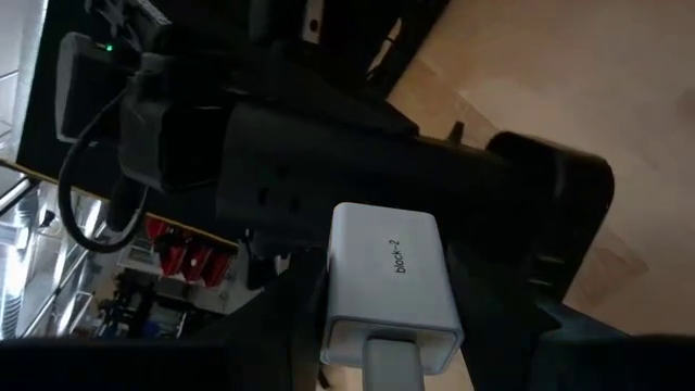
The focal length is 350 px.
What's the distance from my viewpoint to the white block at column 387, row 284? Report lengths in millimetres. 90 mm
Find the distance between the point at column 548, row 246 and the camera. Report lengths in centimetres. 15.3 cm
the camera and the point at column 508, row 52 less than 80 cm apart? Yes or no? Yes
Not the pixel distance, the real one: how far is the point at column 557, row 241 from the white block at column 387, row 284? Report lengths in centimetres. 10.3 cm
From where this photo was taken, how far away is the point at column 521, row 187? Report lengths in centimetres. 15.2 cm
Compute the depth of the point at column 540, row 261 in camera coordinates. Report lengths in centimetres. 15.4 cm
